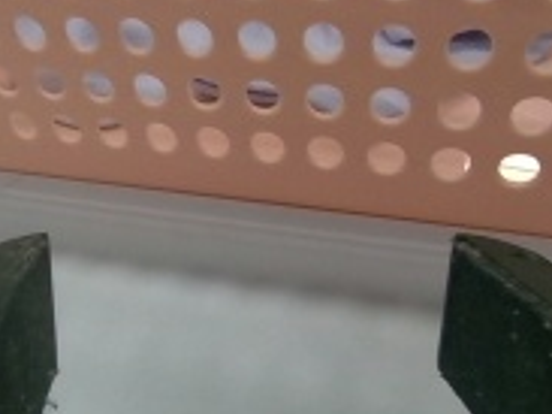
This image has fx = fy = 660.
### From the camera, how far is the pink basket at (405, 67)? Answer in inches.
About 5.7 in.

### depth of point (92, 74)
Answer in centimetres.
That's 16.9 cm.

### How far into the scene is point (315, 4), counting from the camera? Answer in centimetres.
Roughly 14.0 cm from the viewpoint.

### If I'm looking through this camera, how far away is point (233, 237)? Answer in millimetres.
It's 179 mm away.

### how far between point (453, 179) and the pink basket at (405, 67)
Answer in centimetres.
It comes to 3.3 cm.

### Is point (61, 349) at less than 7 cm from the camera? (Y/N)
N

